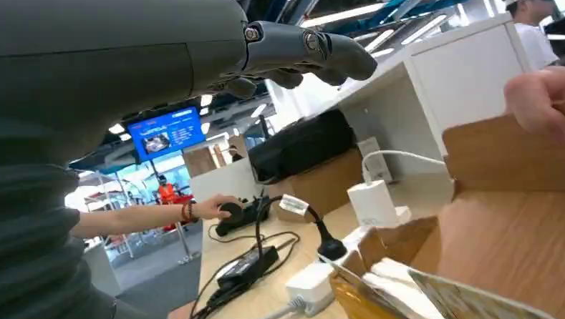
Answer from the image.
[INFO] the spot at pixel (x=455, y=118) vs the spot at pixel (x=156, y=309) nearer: the spot at pixel (x=455, y=118)
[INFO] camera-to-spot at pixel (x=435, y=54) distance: 42.3 cm
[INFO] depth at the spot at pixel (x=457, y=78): 42.9 cm
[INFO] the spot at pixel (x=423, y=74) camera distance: 41.8 cm
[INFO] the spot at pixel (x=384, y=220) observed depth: 40.5 cm
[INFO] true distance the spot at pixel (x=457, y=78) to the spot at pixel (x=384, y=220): 23.0 cm
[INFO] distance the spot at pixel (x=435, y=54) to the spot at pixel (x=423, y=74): 3.5 cm
